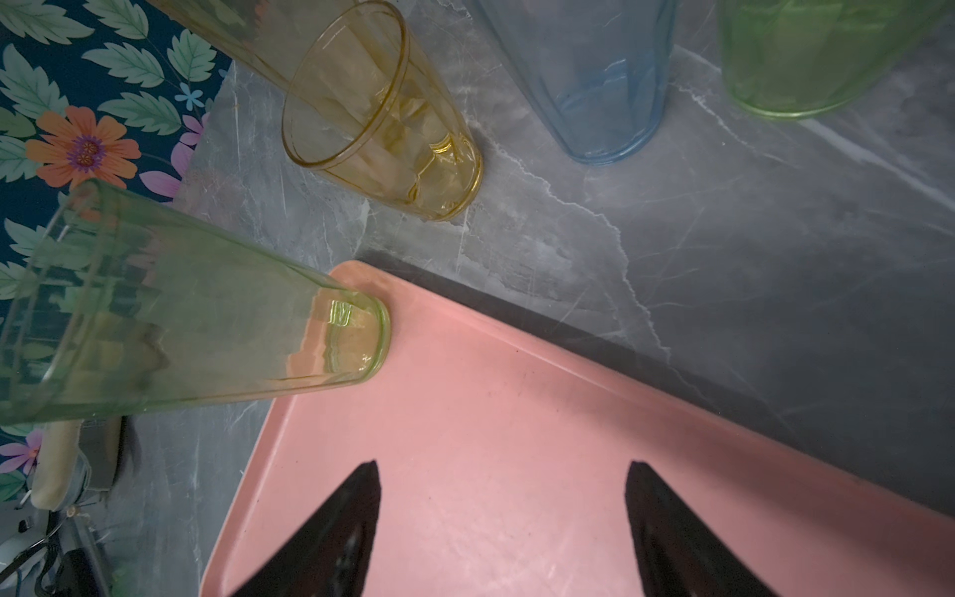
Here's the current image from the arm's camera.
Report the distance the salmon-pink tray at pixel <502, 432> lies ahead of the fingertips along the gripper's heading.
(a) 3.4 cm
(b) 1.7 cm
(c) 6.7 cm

c

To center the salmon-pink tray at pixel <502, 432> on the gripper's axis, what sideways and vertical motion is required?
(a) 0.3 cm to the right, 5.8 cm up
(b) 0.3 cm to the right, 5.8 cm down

b

